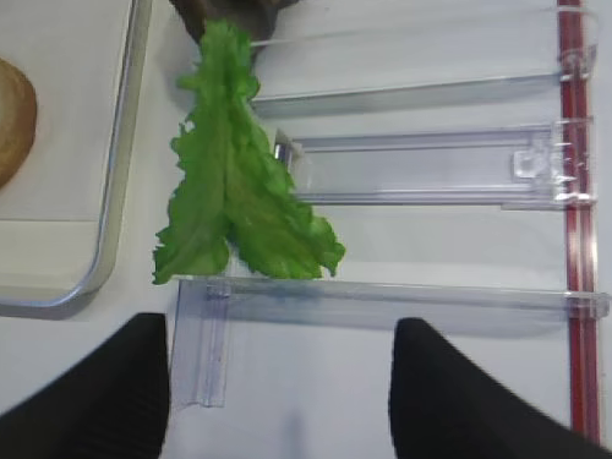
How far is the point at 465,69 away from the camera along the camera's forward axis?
28.7cm

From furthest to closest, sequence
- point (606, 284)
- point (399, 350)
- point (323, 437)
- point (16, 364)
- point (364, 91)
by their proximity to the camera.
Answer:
point (16, 364) > point (364, 91) > point (323, 437) > point (606, 284) > point (399, 350)

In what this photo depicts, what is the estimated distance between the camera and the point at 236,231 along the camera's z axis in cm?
27.6

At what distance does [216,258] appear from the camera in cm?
27.2

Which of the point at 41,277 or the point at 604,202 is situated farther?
the point at 41,277

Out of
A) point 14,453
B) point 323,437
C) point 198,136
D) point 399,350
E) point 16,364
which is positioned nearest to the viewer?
point 14,453

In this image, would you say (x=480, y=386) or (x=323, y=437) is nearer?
(x=480, y=386)

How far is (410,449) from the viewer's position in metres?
0.108

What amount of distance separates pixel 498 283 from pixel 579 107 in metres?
0.085

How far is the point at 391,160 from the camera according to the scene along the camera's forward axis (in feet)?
0.942

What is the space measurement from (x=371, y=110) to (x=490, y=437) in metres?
0.236

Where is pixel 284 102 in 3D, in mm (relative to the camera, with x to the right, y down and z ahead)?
(-11, -67, 313)

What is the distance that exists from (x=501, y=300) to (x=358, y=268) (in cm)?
6.4

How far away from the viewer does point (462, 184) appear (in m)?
0.275

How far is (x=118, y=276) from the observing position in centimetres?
32.0

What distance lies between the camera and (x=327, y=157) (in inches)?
11.73

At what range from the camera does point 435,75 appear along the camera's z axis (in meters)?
0.291

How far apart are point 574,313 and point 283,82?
17.8cm

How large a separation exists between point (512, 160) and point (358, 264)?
0.083 metres

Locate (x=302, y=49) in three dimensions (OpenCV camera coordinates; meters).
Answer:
(-0.002, -0.096, 0.317)

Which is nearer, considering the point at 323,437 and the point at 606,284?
the point at 606,284

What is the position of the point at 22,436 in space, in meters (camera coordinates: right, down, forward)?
(-0.034, 0.025, 0.072)

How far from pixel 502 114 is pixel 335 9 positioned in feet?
0.346
